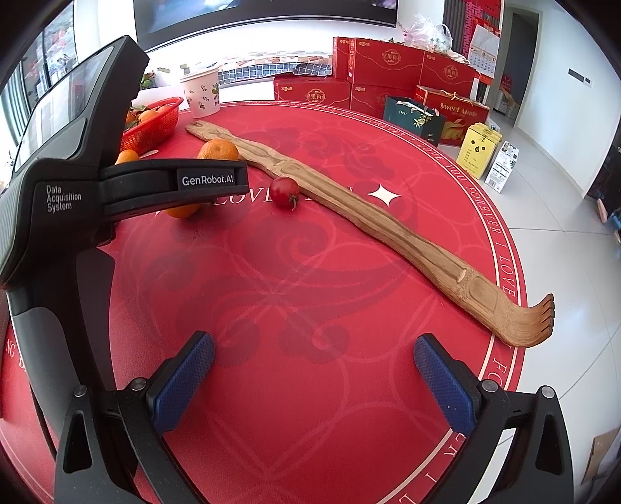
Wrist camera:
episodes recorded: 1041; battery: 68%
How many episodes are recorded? 1041 episodes
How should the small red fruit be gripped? Grip it gently so that it doesn't get squashed.
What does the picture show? A black gripper is over a red table with a wooden back scratcher and some fruit on it.
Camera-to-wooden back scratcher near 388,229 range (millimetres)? roughly 145 millimetres
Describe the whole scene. A round red table holds a wooden back scratcher, a small round red fruit, some orange fruit and a paper cup. A black gripper with blue pads reaches in from the near side. Behind the table are red boxes, a large screen and a pale tiled floor.
